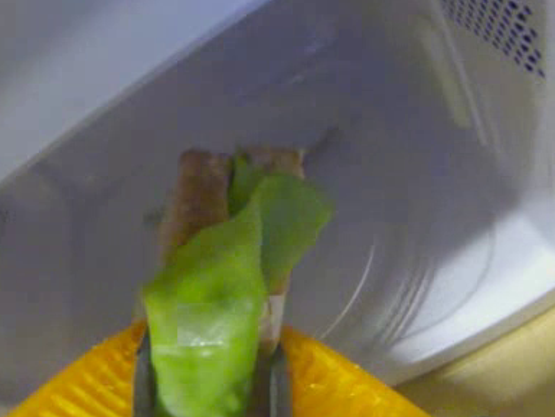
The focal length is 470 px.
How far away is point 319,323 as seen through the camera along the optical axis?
0.223m

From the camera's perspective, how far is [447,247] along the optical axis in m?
0.213

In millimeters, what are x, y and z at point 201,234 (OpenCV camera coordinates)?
(-19, 8, 115)

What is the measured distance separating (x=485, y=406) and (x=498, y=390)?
0.010 m

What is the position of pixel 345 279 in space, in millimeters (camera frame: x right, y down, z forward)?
(35, 41, 231)

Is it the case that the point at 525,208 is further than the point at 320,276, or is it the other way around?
the point at 320,276

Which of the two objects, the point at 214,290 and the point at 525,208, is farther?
the point at 525,208

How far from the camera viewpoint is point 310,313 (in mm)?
228

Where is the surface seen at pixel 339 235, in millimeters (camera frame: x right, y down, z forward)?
(33, 17, 246)

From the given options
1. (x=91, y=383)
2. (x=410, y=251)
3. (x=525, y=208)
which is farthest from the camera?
(x=410, y=251)

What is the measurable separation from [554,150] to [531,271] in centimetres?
7.3

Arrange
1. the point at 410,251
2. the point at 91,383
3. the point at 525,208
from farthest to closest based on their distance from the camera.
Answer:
the point at 410,251
the point at 525,208
the point at 91,383

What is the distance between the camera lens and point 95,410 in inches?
3.54

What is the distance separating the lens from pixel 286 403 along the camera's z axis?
10.0cm

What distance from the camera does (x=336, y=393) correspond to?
106 mm

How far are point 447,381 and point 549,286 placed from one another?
0.075 metres

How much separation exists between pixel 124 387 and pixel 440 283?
0.154 meters

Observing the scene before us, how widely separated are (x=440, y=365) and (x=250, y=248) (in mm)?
153

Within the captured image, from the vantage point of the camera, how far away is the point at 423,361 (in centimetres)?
19.6

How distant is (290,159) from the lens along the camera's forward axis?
0.136m

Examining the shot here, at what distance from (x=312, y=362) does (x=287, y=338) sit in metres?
0.015

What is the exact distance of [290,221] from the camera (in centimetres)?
12.8
